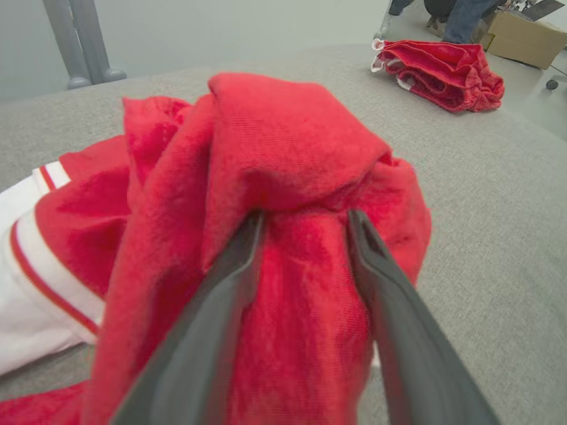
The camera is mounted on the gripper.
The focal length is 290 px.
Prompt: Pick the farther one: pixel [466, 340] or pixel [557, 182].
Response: Between pixel [466, 340] and pixel [557, 182], the more distant from the lens is pixel [557, 182].

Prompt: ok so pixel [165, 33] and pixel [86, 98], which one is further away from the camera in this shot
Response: Comparing how far pixel [165, 33] and pixel [86, 98] are from the camera, the farther is pixel [165, 33].

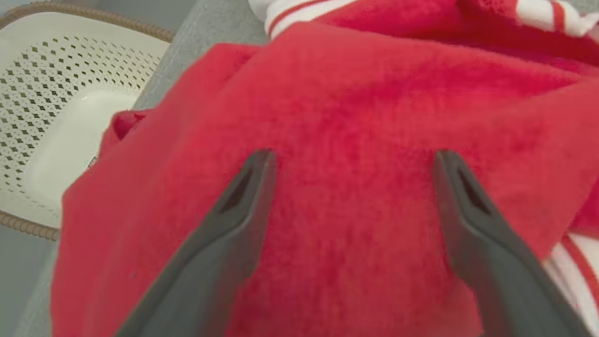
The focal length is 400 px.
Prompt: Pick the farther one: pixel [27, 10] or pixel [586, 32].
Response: Between pixel [27, 10] and pixel [586, 32], the more distant from the lens is pixel [27, 10].

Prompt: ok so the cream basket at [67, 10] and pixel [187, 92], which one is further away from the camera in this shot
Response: Comparing how far the cream basket at [67, 10] and pixel [187, 92] are from the camera, the farther is the cream basket at [67, 10].

